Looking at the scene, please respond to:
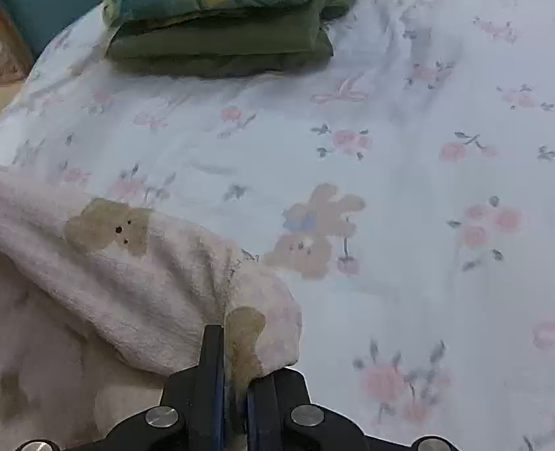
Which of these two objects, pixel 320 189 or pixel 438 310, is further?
pixel 320 189

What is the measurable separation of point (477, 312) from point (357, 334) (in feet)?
0.238

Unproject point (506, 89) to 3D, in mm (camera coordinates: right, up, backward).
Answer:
(210, 123, -316)

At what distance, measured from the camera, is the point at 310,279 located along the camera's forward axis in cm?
24.8

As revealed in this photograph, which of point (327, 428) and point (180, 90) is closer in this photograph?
point (327, 428)

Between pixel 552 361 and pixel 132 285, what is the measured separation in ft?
0.718

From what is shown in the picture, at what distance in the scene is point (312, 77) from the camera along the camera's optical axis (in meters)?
0.367

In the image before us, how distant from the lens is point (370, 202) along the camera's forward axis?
273mm

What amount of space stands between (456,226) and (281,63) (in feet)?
0.781

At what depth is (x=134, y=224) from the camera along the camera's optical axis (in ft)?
0.473

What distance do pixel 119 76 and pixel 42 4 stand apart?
22.0 centimetres

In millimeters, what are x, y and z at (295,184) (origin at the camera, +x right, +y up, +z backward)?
(13, 30, -295)

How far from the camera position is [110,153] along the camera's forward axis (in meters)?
0.358

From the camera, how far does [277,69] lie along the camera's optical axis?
38.5 cm

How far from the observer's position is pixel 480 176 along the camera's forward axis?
26.7cm

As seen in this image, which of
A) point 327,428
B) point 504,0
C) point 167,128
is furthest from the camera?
point 504,0

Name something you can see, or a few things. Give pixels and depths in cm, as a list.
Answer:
- floral bed sheet [485, 163]: 27.2 cm

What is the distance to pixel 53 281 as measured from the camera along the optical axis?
0.147m
